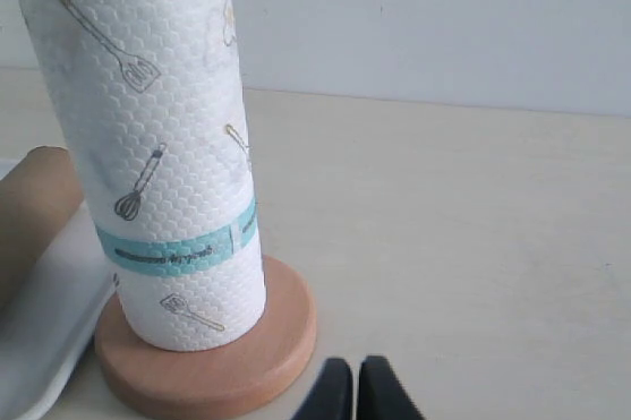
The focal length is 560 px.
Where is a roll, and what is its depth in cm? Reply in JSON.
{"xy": [142, 76], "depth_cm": 19.9}
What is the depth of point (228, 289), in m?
0.286
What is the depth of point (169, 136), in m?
0.217
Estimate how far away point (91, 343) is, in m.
0.340
